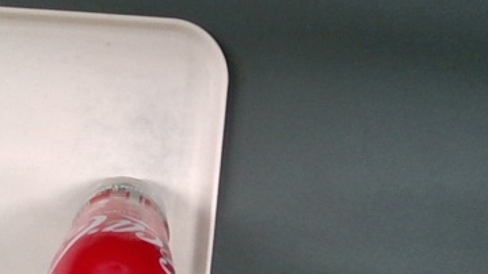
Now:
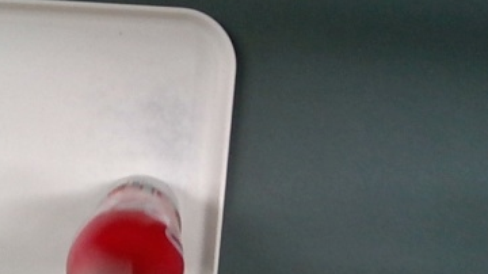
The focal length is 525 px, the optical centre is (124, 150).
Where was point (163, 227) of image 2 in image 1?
[154, 251]
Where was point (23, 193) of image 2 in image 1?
[6, 209]
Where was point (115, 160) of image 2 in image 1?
[102, 176]
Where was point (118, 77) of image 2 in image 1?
[106, 90]
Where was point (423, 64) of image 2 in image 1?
[421, 78]
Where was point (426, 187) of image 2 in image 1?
[424, 205]
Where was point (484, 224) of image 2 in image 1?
[483, 243]
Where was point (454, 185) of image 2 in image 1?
[453, 203]
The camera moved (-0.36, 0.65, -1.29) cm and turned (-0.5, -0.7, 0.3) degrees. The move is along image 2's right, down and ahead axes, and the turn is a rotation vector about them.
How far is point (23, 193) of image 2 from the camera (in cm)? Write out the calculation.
Same point in image 1: (6, 209)
Lens distortion: small
Corrected for the turn = (6, 209) rotated by (0.5, 0.7, -0.3) degrees = (13, 205)
Disparity in y = 205 − 193 = 12 px
Pixels from centre = 205 − 150 = 55 px
Depth = (focal length × move down − pixels from centre × move ahead) / disparity = (525 × 0.65 − 55 × (-1.29)) / 12 = (341.25 − (-70.95)) / 12 = 412.2 / 12 = 34.4 cm
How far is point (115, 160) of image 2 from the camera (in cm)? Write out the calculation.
Same point in image 1: (102, 176)
Lens distortion: small
Corrected for the turn = (102, 176) rotated by (0.5, 0.7, -0.3) degrees = (109, 171)
Disparity in y = 171 − 160 = 11 px
Pixels from centre = 171 − 150 = 21 px
Depth = (focal length × move down − pixels from centre × move ahead) / disparity = (525 × 0.65 − 21 × (-1.29)) / 11 = (341.25 − (-27.09)) / 11 = 368.34 / 11 = 33.5 cm
